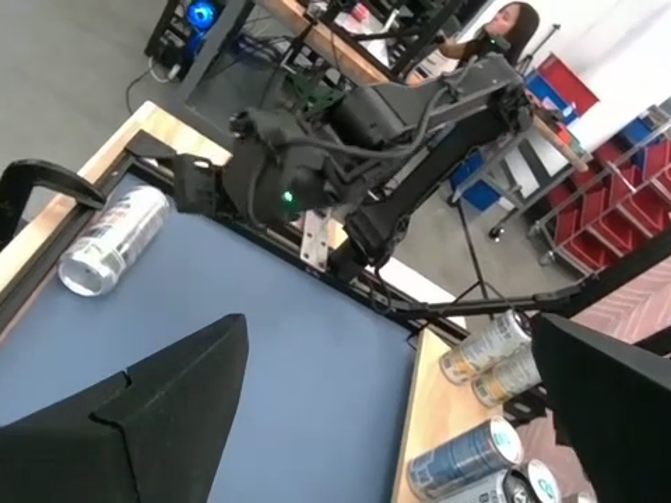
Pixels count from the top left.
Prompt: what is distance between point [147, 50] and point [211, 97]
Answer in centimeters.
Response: about 54.2 centimeters

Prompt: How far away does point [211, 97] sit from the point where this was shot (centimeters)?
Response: about 203.3 centimeters

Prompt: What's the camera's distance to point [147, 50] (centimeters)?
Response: about 226.5 centimeters

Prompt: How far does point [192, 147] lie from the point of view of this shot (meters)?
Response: about 0.787 meters

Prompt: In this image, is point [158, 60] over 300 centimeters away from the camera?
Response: no

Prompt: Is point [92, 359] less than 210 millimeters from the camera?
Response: no

